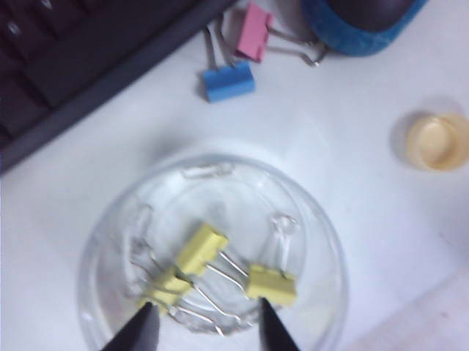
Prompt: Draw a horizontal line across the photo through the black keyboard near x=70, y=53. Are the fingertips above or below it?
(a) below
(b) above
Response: a

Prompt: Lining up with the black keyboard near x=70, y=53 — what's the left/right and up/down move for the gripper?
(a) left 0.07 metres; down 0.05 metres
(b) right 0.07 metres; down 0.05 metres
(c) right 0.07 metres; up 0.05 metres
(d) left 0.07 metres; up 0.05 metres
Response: d

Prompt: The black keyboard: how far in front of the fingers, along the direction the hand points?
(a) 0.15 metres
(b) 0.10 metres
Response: b

